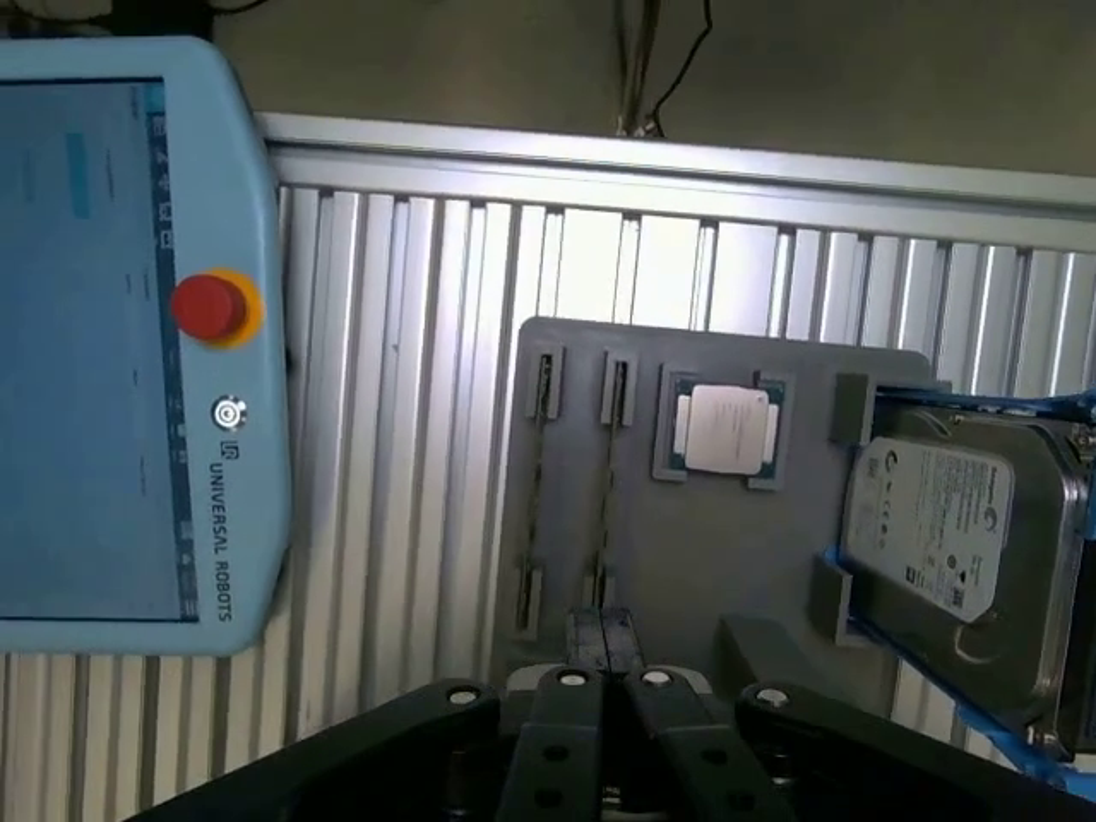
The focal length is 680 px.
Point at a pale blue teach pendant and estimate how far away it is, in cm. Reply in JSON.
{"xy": [232, 225], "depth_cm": 31.1}
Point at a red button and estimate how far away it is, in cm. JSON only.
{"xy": [211, 307], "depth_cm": 29.6}
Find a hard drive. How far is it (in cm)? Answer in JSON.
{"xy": [951, 533], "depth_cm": 24.8}
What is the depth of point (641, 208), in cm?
34.5
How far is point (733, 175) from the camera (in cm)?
34.3
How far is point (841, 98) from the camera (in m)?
1.14
